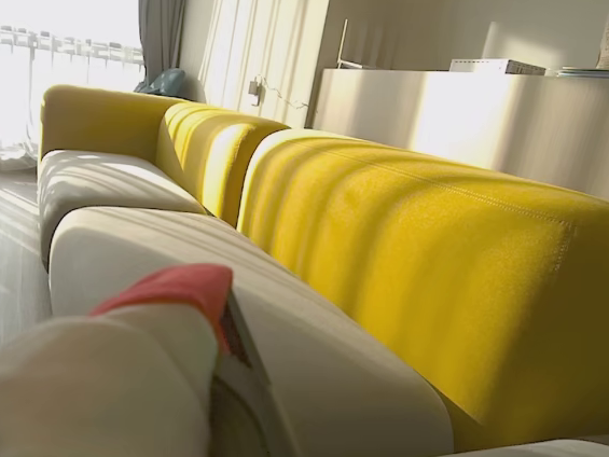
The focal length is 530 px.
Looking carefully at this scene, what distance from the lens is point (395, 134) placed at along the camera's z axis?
1.628 m

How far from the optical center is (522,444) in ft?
2.751

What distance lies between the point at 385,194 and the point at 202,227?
56.7 cm

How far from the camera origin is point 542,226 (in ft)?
2.825

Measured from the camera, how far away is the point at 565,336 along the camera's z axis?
0.843 meters

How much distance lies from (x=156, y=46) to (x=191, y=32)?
37.1 cm

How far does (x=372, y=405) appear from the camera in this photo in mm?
831

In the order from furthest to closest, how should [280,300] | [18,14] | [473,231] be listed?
[18,14] > [280,300] > [473,231]

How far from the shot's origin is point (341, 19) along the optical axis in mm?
2055

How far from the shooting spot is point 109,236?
1270mm

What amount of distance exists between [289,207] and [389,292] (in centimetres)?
46.3

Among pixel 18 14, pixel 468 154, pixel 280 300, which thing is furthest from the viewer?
pixel 18 14

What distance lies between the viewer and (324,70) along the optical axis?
2022 mm

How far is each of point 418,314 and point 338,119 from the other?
1.049 m

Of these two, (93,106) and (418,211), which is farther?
(93,106)

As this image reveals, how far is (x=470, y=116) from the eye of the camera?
139.4cm

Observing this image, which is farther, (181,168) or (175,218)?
(181,168)

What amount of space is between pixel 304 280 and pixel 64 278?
57.9cm

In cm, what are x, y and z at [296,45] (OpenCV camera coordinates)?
(-3.2, -73.9, 218.6)

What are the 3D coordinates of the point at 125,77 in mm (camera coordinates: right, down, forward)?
(-1276, -1092, 3663)

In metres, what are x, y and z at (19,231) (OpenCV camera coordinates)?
(-1.273, 0.021, 2.224)

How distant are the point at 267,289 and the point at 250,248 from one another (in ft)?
0.991

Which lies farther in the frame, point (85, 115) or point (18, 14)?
point (18, 14)
